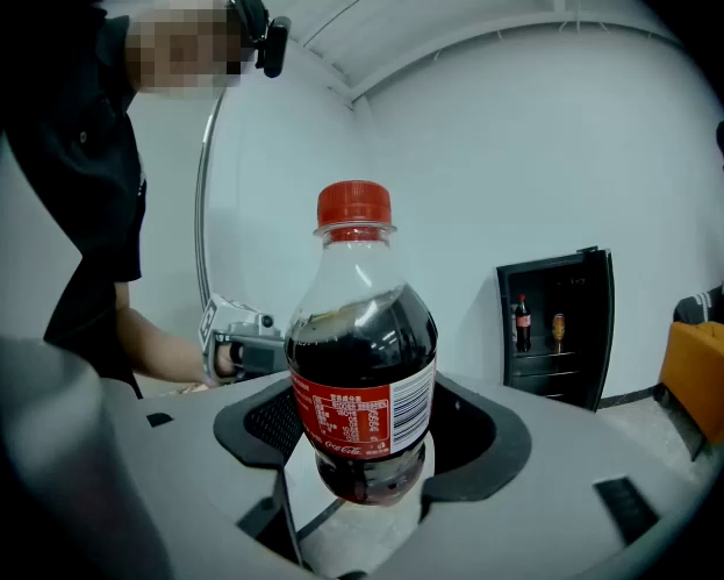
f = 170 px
Q: Does the photo show a bottle? Yes or no?
A: Yes.
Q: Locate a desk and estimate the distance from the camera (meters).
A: There isn't a desk in this view.
